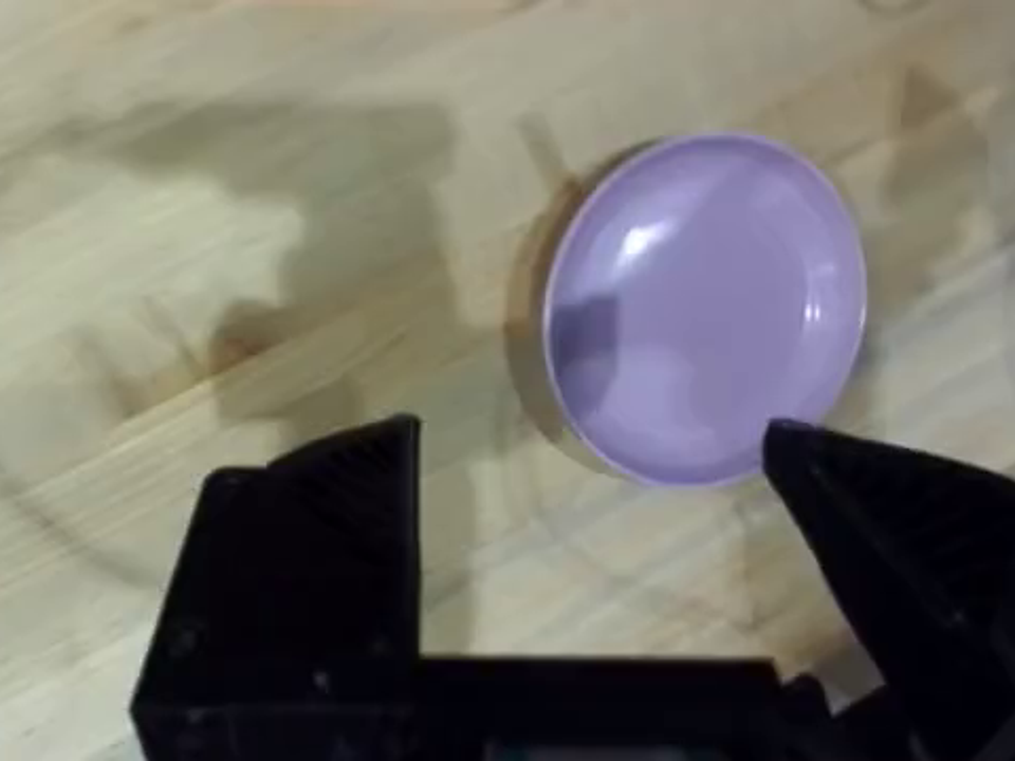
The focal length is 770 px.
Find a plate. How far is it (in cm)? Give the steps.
Location: (705, 307)
Edge pixels: (686, 136), (686, 485)
Size in pixels = 485 - 136 = 349 px
Physical size ~ 17.3 cm
Depth = focal length * physical size / size in pixels = 770 * 17.3 / 349 = 38.2 cm
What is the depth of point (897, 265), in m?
0.421
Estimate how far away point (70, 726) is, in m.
0.365
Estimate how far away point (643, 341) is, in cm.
39.5
